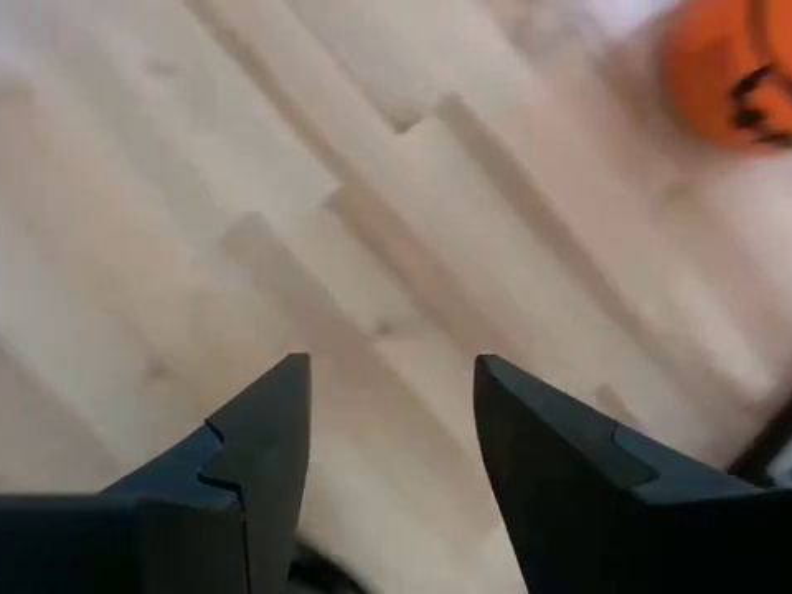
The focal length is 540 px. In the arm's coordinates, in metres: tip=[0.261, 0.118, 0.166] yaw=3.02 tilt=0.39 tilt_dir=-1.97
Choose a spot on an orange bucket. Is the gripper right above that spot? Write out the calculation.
Orange bucket: pixel (774, 63)
Going straight down, the gripper lands at: (338, 332)
Error right in the image ≈ 0.189 m
Error up in the image ≈ 0.124 m
Image right, in the arm's axes = (cos(yaw), sin(yaw)) = (cos(3.02), sin(3.02)) = (-0.993, 0.121)
Image up, in the arm's axes = (-sin(yaw), cos(yaw)) = (-0.121, -0.993)
Move = error right × image right + error up × image up = 0.189 × (-0.993, 0.121) + 0.124 × (-0.121, -0.993) = (-0.203, -0.100) m
New position = tip + move = (0.261, 0.118) + (-0.203, -0.100) = (0.058, 0.018) m
Length of the move = √((-0.203)² + (-0.100)²) = 0.226 m
Lined up (within 0.02 m)? 0.226 ≥ 0.02, so no
